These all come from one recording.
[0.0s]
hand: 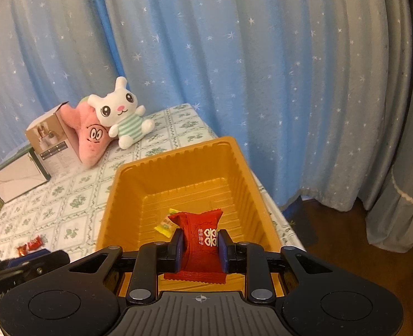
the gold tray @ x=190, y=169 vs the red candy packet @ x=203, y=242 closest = red candy packet
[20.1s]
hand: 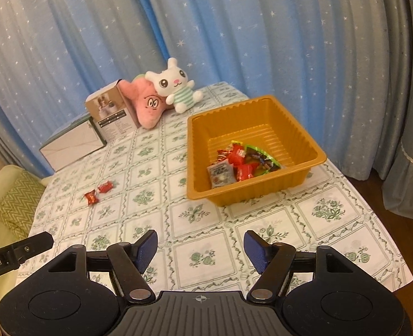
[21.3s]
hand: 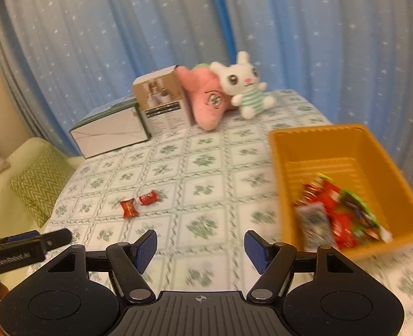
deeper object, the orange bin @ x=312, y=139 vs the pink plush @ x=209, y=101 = pink plush
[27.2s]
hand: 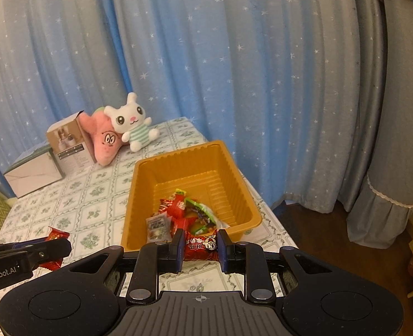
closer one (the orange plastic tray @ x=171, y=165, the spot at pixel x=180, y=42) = orange plastic tray @ x=171, y=165
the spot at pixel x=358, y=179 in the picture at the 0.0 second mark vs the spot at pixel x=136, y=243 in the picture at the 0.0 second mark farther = spot at pixel x=358, y=179 in the picture at the 0.0 second mark
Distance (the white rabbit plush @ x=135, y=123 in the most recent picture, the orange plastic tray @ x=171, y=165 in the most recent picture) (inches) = 9.7
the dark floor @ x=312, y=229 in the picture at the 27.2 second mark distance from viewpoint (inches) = 45.0
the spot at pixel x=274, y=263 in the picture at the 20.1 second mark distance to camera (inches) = 2.9
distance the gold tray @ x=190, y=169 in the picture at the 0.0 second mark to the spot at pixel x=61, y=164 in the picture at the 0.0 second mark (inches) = 17.8
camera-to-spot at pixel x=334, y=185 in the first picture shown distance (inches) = 39.2
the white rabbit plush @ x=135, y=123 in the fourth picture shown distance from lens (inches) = 24.9
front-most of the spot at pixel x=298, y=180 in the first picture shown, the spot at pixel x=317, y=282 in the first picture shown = spot at pixel x=317, y=282 in the first picture shown
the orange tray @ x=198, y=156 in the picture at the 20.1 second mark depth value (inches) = 15.5
